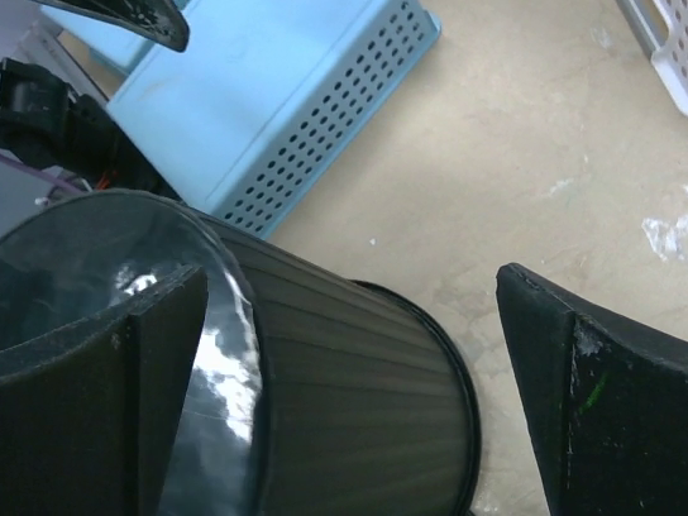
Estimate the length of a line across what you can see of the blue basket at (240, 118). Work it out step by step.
Real size ~ 21.2 cm
Opposite edges: (189, 2), (354, 137)
Size in the image = sqrt((354 - 189)**2 + (137 - 2)**2) = 213 px
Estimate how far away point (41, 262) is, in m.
0.203
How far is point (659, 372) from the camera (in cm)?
7.0
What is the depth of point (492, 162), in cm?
42.5
